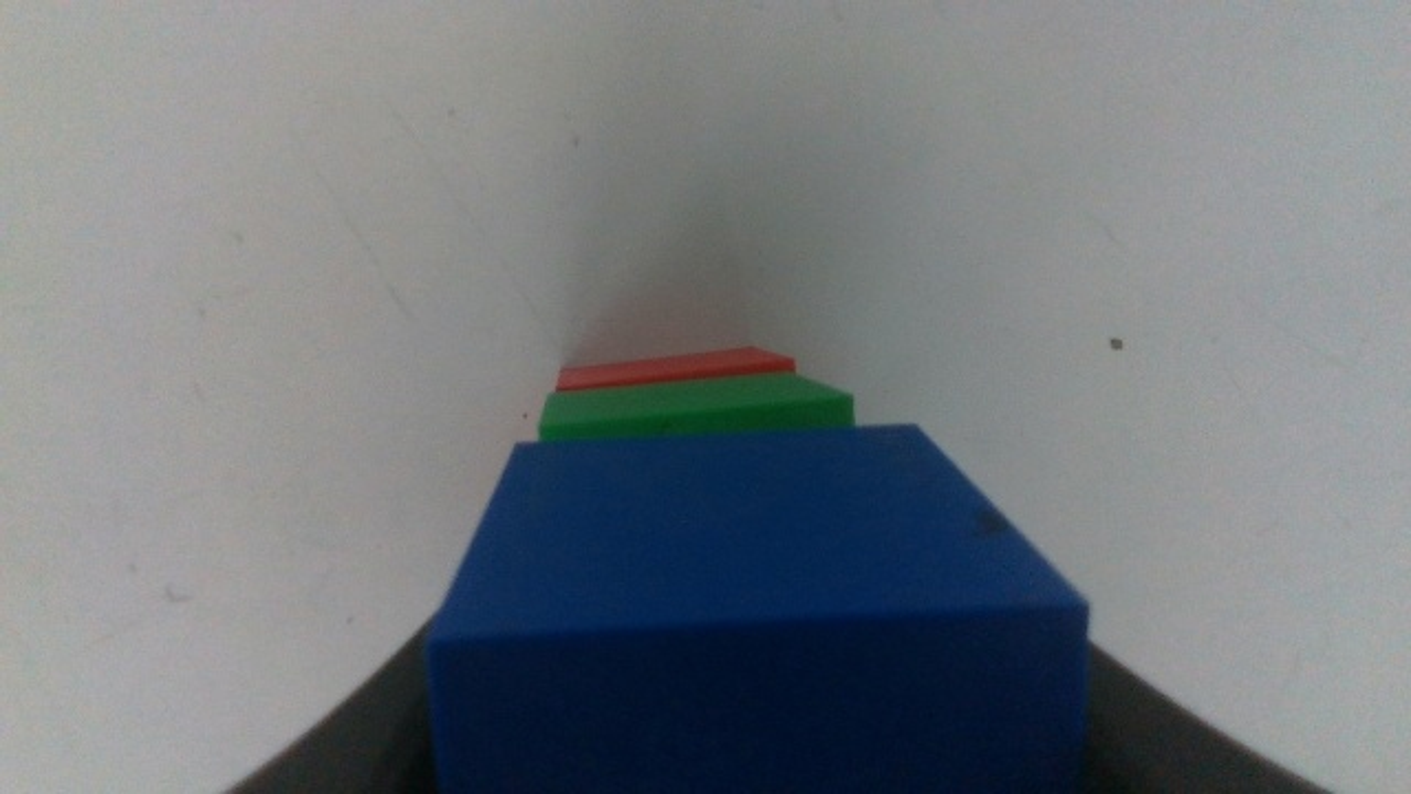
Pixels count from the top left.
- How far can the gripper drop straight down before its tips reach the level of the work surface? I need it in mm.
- 133 millimeters
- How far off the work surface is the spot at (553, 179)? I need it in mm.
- 0 millimeters
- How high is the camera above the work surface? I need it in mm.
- 247 millimeters
